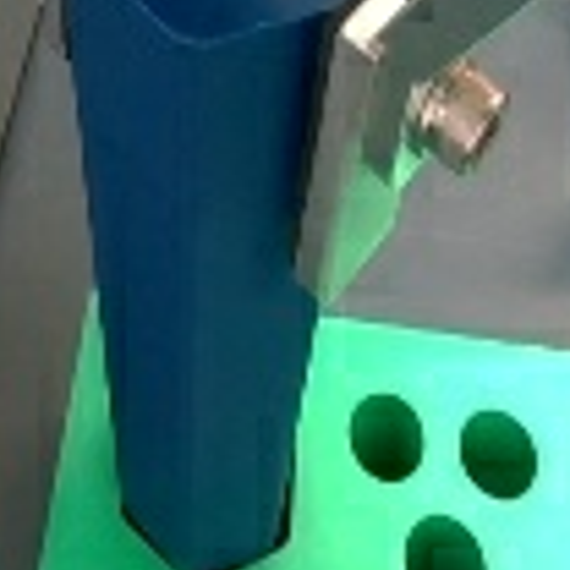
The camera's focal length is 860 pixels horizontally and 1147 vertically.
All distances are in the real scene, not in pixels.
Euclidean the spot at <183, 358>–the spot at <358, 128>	2 inches
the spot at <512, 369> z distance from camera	11 inches
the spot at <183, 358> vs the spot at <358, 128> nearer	the spot at <358, 128>
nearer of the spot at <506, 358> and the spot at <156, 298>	the spot at <156, 298>
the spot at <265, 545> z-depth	9 inches
